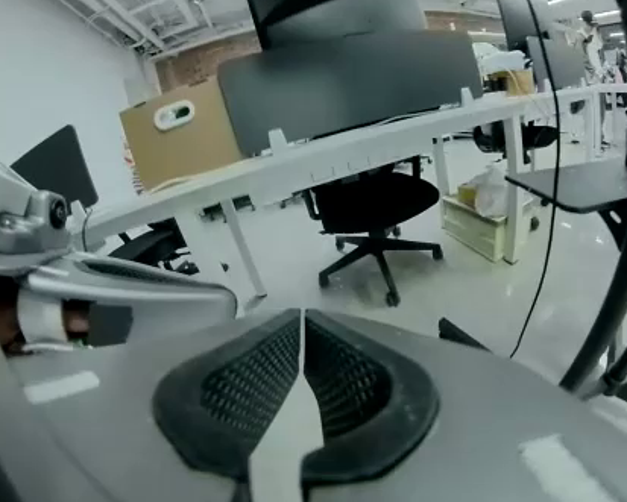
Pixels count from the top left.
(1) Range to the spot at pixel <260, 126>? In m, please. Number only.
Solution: 0.462
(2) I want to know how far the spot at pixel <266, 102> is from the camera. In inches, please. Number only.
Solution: 17.3
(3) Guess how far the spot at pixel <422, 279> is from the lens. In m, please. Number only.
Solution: 1.074
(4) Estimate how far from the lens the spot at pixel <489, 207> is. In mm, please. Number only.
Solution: 888
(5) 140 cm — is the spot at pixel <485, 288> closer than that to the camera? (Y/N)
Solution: Y
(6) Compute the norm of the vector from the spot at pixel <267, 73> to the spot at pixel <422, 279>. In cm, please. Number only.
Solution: 106.4
